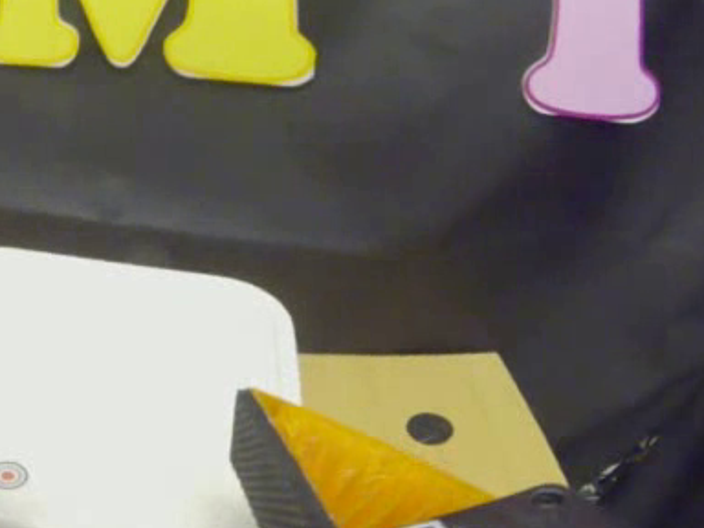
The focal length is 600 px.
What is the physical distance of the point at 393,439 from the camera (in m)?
0.617

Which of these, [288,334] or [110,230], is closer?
[288,334]

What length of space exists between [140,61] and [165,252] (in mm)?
227

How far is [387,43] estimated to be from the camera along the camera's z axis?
0.524 meters

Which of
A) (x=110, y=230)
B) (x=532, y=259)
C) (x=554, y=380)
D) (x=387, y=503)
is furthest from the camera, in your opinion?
(x=554, y=380)

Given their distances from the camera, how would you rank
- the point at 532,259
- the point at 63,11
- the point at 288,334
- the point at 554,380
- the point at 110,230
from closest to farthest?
the point at 288,334, the point at 63,11, the point at 110,230, the point at 532,259, the point at 554,380

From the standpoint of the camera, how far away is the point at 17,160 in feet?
1.703

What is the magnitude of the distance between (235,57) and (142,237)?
0.760ft

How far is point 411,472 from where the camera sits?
0.124 metres

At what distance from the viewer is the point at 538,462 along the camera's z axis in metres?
0.610

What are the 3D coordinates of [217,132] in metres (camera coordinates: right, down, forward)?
(-0.129, -0.144, 0.542)

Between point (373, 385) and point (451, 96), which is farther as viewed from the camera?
point (373, 385)

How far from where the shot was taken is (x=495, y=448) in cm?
62.6

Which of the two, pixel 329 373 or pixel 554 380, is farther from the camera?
pixel 554 380

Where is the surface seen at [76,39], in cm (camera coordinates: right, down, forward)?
(-25.6, -24.4, 47.5)

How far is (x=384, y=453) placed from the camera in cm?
13.3

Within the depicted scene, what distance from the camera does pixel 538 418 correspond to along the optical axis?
0.811 meters

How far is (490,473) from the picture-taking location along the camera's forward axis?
23.15 inches

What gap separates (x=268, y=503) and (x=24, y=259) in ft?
0.793

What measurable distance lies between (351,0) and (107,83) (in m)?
0.256

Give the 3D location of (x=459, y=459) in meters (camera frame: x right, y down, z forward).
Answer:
(0.136, 0.239, 0.603)

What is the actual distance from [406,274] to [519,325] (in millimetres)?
200

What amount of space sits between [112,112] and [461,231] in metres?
0.393
